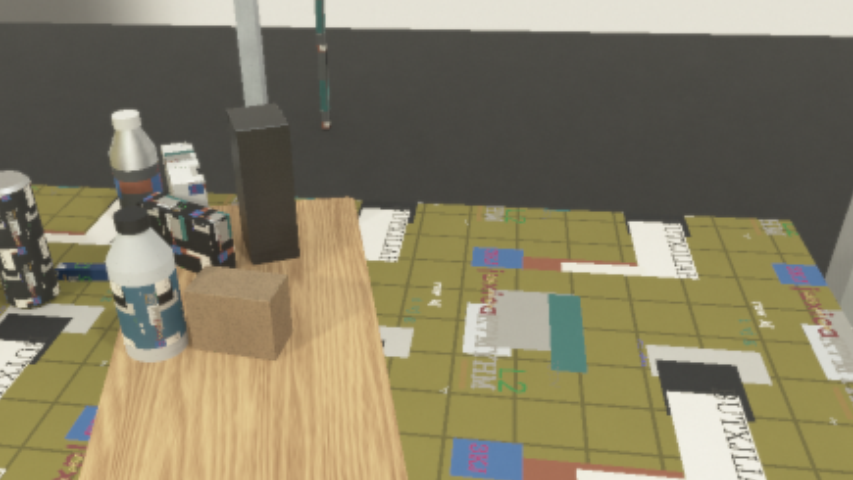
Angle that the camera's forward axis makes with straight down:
61 degrees
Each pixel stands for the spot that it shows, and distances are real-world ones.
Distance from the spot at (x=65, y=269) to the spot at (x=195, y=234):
14.9 centimeters
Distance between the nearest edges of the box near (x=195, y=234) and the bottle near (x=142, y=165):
3.2 centimeters
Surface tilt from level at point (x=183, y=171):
0 degrees
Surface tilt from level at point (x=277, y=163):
90 degrees
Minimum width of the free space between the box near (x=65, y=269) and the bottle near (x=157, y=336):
10.8 centimeters
